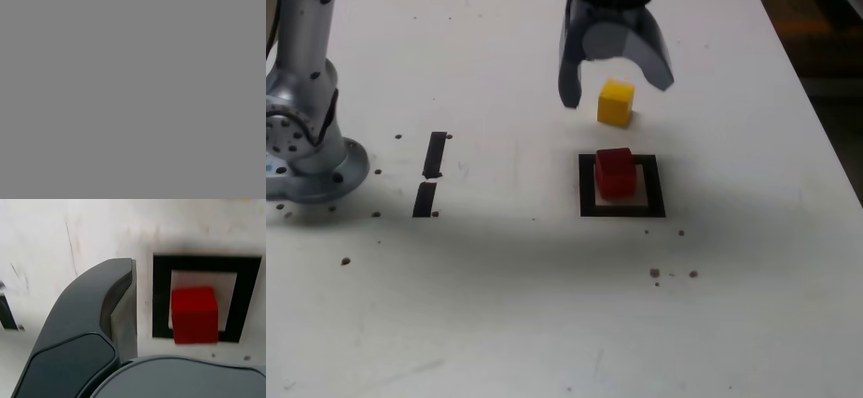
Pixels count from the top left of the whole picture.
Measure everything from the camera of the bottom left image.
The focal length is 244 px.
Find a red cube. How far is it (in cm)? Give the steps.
Position in the image: (195, 315)
Endpoints: (194, 287), (195, 343)
Span in the image = √((195 - 194)² + (343 - 287)²) = 56 px
Physical span ≈ 5.3 cm
Depth = focal length · physical span / span in the image = 244 · 5.3 / 56 = 23.1 cm
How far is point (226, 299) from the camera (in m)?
0.239
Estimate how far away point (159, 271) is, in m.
0.232
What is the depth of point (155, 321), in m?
0.266
